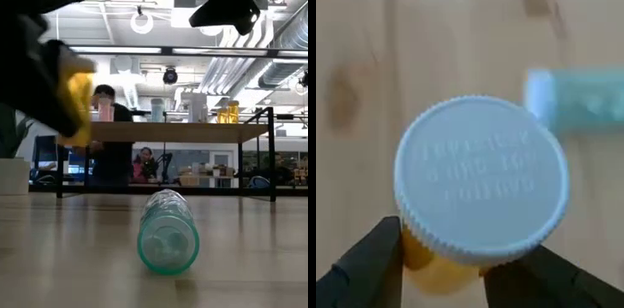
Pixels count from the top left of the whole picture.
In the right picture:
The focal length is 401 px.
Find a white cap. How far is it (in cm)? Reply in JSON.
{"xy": [481, 180], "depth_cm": 6.4}
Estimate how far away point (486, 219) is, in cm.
6.2
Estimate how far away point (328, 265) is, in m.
0.178
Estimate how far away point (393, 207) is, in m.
0.182
